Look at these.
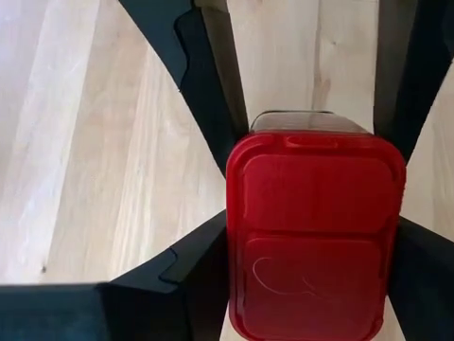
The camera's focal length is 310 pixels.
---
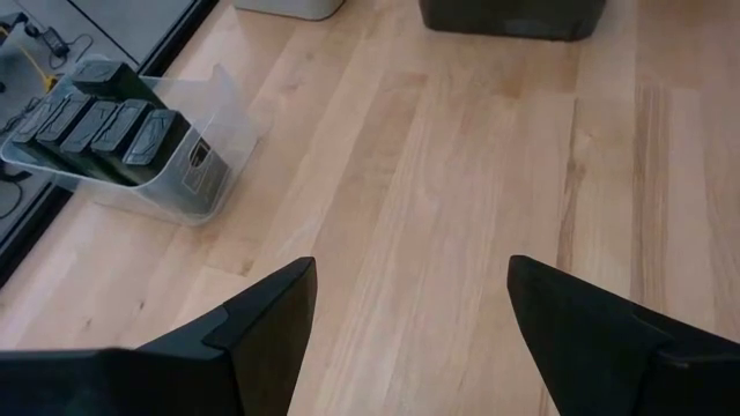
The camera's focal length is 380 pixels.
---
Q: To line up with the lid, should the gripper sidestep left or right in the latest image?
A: left
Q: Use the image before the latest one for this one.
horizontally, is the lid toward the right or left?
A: right
